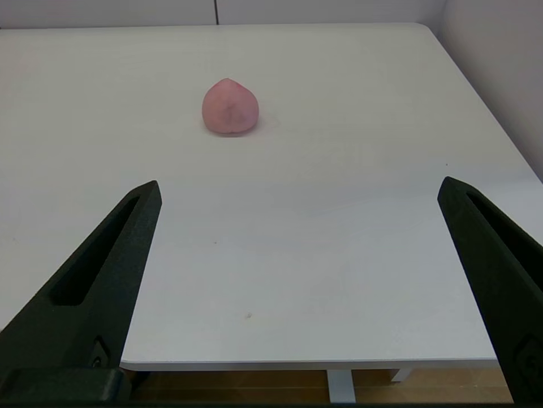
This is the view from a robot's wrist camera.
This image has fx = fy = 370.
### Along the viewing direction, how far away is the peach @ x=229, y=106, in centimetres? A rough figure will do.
40 centimetres.

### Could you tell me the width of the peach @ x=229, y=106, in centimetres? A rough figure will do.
6 centimetres.

